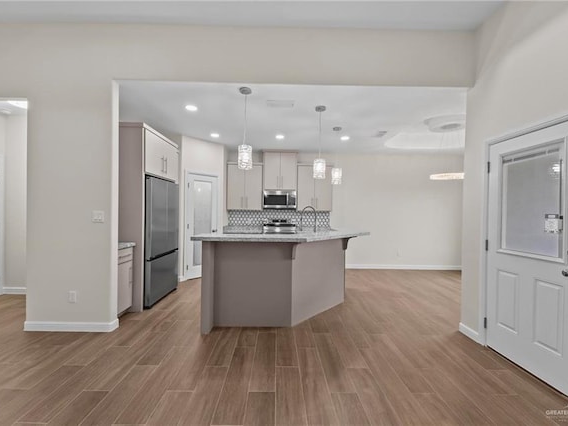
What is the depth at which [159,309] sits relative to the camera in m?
3.92

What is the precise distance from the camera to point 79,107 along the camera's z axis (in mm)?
3157

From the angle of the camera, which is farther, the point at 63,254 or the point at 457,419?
the point at 63,254

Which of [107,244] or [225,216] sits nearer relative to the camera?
[107,244]

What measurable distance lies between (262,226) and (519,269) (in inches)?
195

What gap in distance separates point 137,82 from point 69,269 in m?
2.12

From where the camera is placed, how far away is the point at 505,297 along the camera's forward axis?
2.70m

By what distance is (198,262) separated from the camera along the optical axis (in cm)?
585

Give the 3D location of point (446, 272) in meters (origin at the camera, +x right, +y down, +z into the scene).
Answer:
(3.64, 1.34, 6.74)

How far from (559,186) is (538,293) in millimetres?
841

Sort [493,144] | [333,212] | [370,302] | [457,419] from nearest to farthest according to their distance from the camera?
[457,419], [493,144], [370,302], [333,212]

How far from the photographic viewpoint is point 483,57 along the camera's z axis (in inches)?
121

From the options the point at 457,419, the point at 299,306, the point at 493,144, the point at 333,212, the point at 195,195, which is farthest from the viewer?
the point at 333,212

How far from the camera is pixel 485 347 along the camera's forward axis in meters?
2.90

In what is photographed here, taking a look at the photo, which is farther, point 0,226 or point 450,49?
point 0,226

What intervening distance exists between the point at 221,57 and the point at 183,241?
342cm

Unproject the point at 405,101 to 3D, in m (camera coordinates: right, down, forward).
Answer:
(1.50, -1.37, 3.71)

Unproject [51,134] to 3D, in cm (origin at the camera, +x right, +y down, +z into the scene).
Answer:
(-244, -82, 314)

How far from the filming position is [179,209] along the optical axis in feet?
18.0

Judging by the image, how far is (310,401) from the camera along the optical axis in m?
2.00

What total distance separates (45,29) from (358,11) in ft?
10.6

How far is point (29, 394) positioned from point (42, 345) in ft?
2.95

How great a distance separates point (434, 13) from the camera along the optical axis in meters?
2.94
